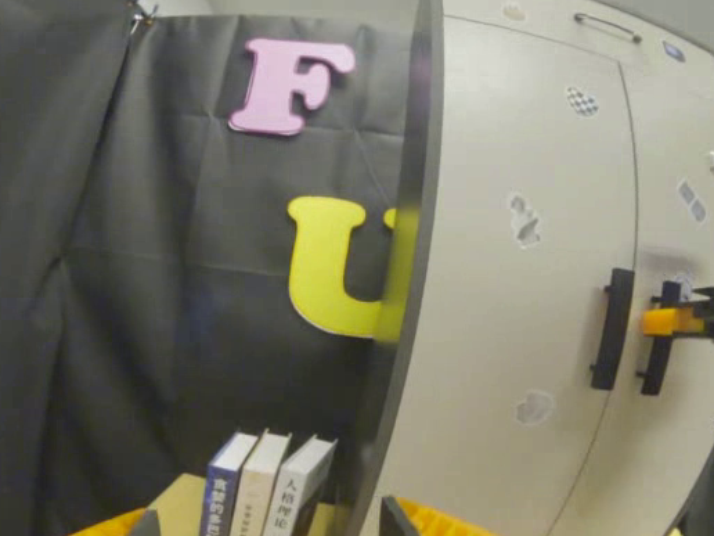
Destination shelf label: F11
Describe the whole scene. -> A pale cabinet with black handles and a few stickers on its doors fills the right side. On the left, a dark creased backdrop holds a pink letter F and a yellow letter that looks like a U, partly hidden by the cabinet. A few books stand below, and orange gripper parts show at the edges.
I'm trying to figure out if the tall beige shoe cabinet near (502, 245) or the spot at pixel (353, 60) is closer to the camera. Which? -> The tall beige shoe cabinet near (502, 245)
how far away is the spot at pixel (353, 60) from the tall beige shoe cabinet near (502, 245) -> 81.0 cm
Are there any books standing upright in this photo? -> Yes, a few books are standing side by side near the bottom.
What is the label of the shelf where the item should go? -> Shelf F11
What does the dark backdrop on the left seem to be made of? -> It seems to be made of fabric, with visible creases and folds.
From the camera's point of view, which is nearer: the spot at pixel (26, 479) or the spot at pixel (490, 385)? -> The spot at pixel (490, 385)
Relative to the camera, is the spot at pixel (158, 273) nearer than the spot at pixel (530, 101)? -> No
